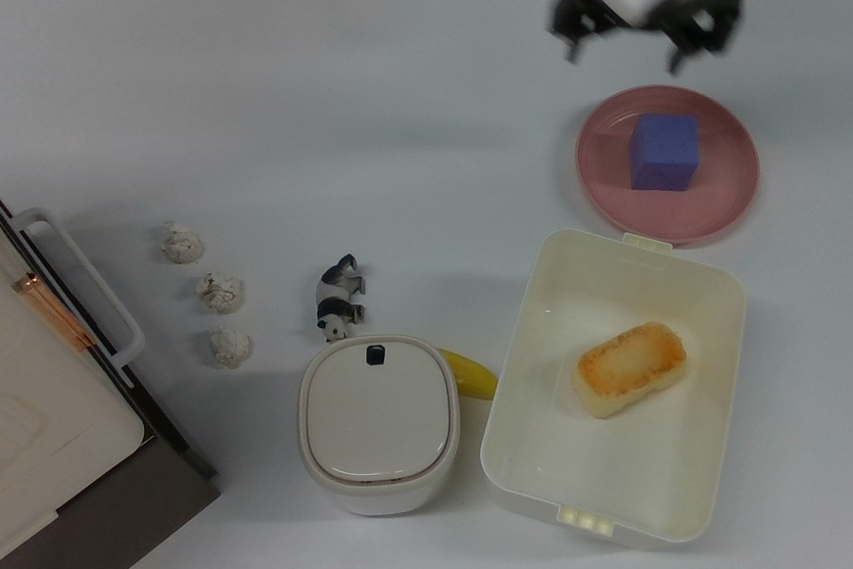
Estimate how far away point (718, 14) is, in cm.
70.7
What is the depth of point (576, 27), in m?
0.740
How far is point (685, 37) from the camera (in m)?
0.721
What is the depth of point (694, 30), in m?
0.749
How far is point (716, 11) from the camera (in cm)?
70.3
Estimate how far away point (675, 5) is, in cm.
64.9
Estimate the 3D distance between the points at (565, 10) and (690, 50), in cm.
11.9
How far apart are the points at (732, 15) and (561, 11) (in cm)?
13.5
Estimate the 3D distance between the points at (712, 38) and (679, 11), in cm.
9.0
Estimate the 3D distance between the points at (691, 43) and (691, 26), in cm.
1.4
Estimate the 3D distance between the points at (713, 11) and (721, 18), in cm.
0.8
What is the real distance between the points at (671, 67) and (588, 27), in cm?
10.3
